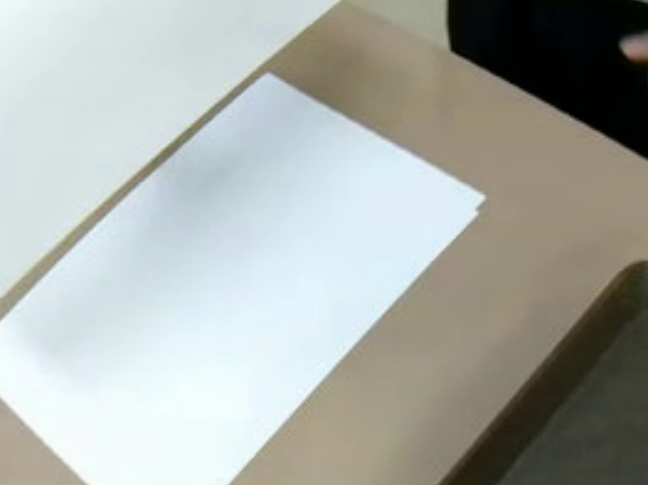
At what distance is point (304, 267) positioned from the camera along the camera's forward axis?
0.523m

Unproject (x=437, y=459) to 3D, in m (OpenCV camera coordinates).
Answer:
(0.056, 0.110, 0.444)

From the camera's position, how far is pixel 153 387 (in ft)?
1.623

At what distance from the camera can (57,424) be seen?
0.491 meters

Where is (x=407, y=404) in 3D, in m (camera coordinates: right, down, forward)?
(0.043, 0.085, 0.466)

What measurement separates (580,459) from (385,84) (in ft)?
0.955

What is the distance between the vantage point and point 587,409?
452 millimetres

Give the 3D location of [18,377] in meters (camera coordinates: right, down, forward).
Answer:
(-0.185, 0.076, 0.516)

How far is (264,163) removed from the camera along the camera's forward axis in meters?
0.576

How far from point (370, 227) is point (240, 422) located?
0.139 m

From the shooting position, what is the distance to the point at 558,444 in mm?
445

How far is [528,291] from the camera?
490 mm

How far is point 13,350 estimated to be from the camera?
1.734 feet

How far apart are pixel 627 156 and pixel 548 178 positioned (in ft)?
0.172

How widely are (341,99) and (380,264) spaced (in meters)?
0.143

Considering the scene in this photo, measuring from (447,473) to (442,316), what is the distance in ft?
0.314

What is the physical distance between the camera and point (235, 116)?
1.986 ft

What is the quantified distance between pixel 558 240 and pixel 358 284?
0.388ft
